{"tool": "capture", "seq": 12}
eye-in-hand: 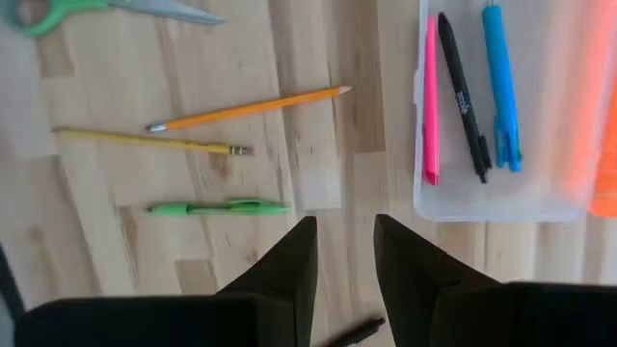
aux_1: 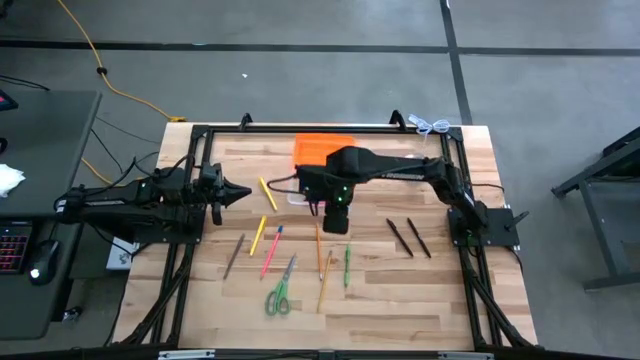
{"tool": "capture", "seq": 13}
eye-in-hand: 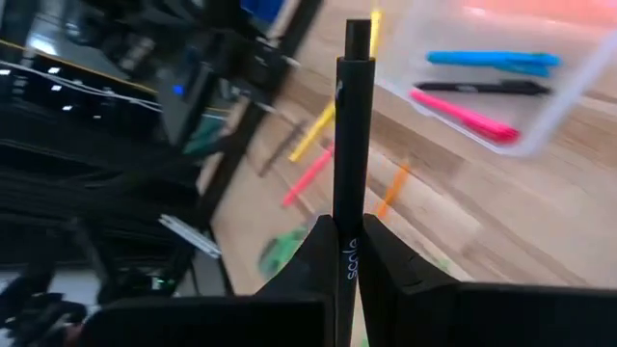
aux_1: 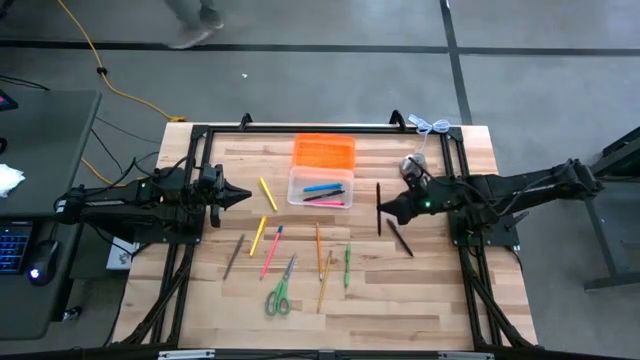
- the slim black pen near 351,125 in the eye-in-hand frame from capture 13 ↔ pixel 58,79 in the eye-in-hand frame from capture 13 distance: 131.8 inches
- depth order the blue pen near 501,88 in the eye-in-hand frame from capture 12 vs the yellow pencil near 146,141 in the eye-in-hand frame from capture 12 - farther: The yellow pencil
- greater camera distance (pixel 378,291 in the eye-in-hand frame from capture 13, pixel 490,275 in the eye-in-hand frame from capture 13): Pixel 490,275 in the eye-in-hand frame from capture 13
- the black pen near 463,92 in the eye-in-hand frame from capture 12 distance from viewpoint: 10.2 inches
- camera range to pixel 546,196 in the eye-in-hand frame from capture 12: 10.9 inches
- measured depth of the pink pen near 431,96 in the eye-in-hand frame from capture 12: 10.5 inches
